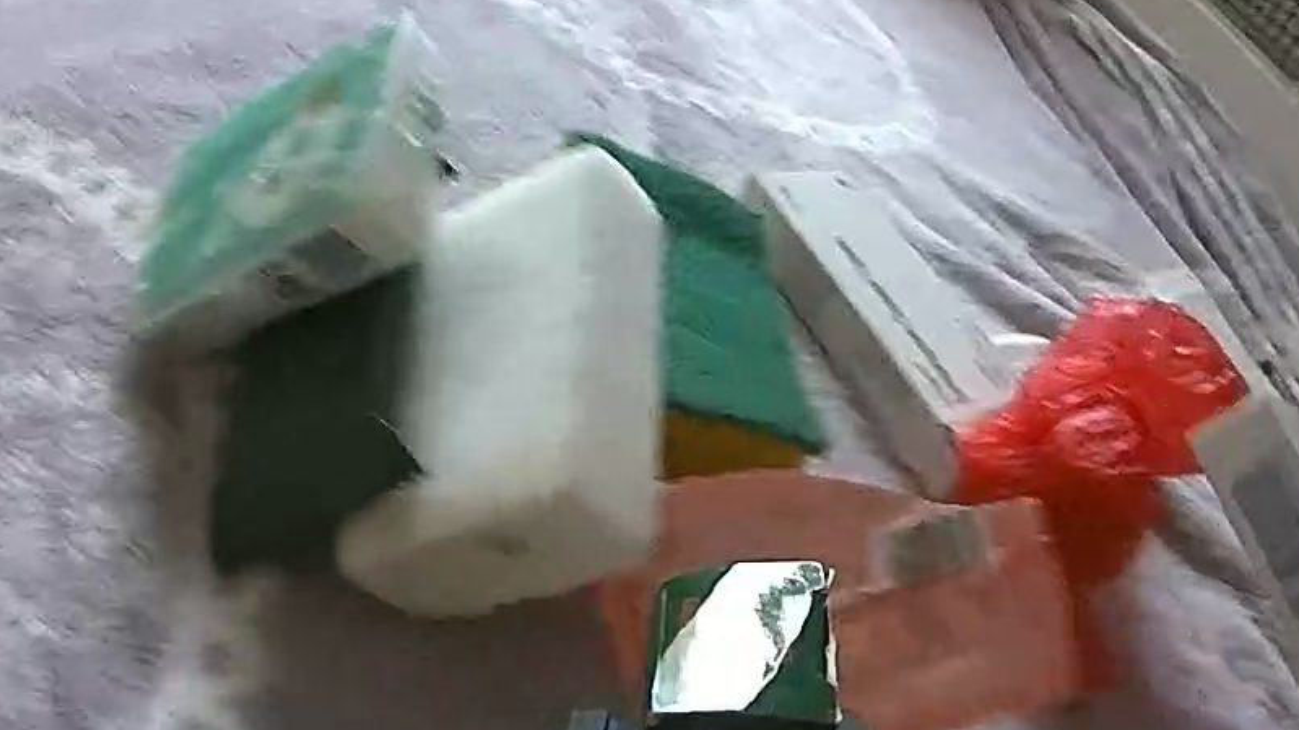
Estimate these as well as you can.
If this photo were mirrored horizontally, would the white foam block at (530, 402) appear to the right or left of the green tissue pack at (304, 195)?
Left.
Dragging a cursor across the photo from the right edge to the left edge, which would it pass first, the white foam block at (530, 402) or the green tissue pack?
The white foam block.
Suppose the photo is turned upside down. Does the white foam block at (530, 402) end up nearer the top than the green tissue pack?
Yes.
